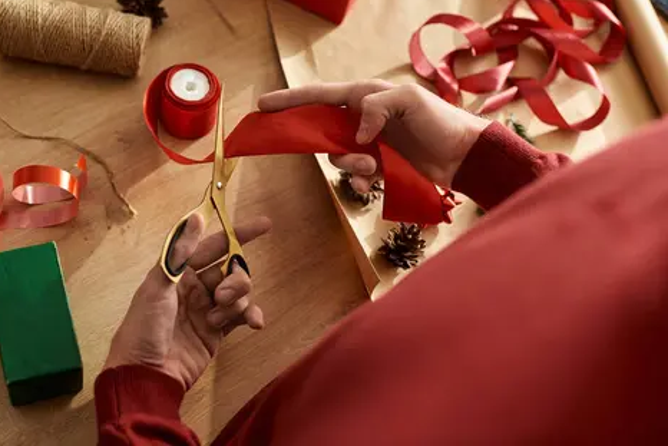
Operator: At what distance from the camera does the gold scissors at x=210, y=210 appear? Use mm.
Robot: About 1058 mm
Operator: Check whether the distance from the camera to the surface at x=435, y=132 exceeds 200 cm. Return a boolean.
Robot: False
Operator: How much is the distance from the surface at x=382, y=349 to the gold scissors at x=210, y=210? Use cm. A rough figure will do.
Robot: About 32 cm
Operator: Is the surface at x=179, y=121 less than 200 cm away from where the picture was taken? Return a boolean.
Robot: True
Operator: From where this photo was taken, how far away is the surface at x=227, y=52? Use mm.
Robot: About 1205 mm
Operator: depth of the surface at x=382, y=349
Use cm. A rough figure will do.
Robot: About 76 cm
